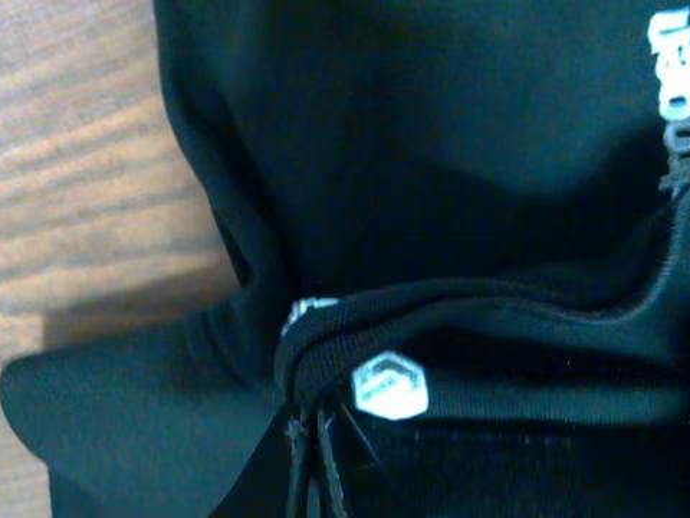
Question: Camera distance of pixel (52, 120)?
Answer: About 0.139 m.

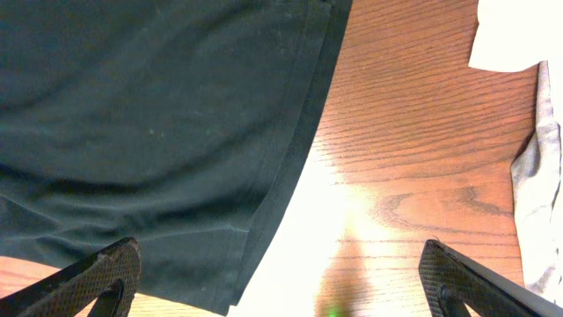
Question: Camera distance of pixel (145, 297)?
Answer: About 0.377 m.

